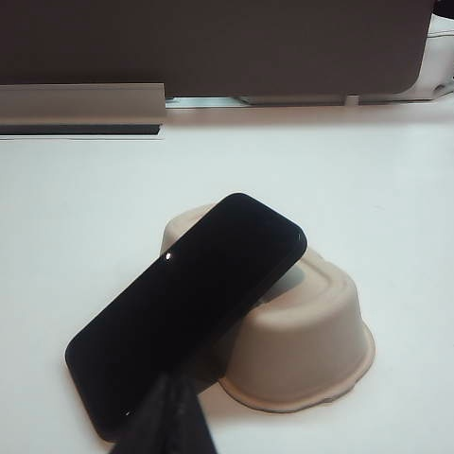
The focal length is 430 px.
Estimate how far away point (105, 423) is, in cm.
22.7
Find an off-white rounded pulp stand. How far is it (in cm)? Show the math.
Pixel: (305, 340)
Opposite edges: (246, 404), (356, 291)
Size in the image = sqrt((356 - 246)**2 + (404 - 291)**2) = 158 px
Real size ~ 9.6 cm
Distance from the camera = focal length * real size / size in the image = 430 * 9.6 / 158 = 26.1 cm
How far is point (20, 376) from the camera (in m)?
0.281
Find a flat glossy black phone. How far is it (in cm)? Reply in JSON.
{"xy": [187, 311], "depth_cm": 25.2}
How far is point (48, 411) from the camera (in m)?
0.259
